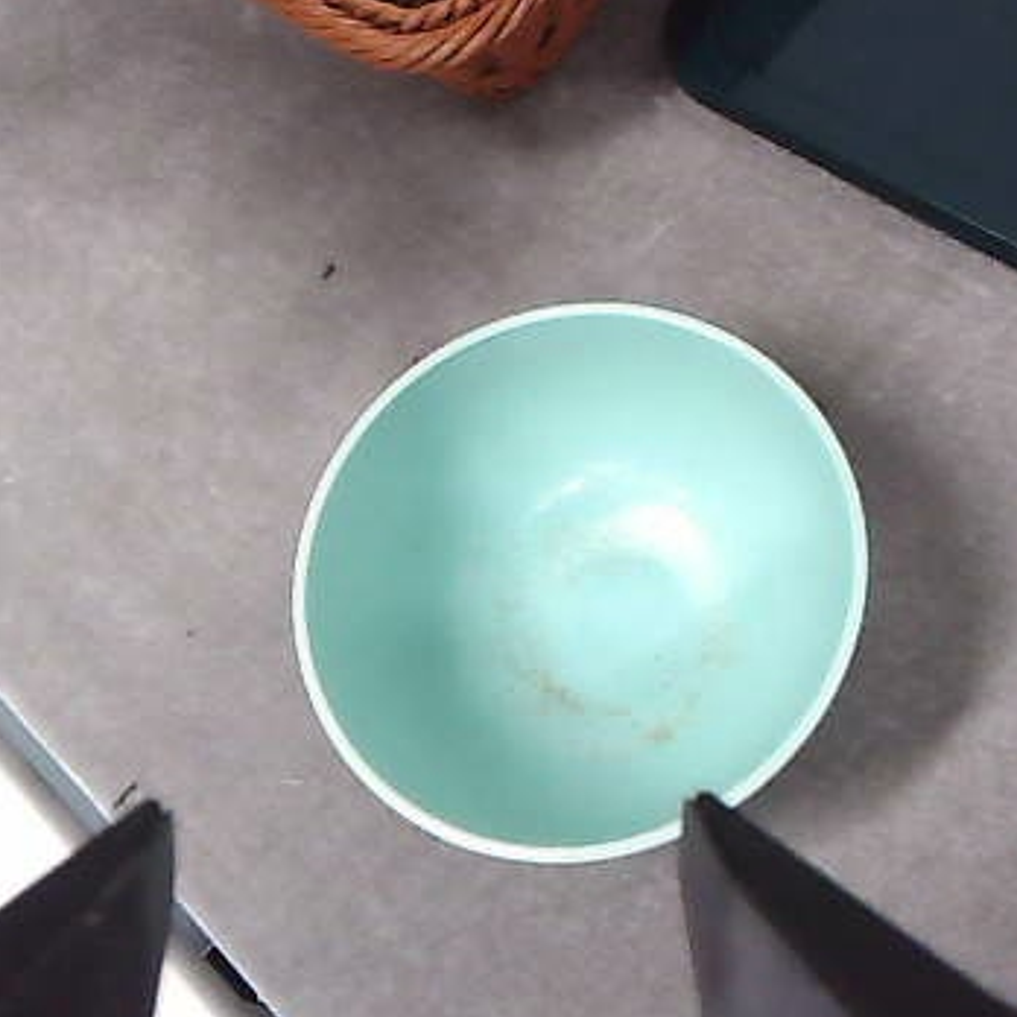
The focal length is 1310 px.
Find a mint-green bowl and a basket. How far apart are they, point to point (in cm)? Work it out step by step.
Mint-green bowl: pixel (583, 559), depth ≈ 32.6 cm
Basket: pixel (471, 4), depth ≈ 31.8 cm
Gap across the image ≈ 13.7 cm
Depth gap = 32.6 − 31.8 = 0.8 cm
Distance = √(gap across the image² + depth gap²) = √(13.7² + 0.8²) = 13.7 cm
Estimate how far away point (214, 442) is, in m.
0.377
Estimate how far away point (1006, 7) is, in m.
0.335
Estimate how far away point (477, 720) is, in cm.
31.0
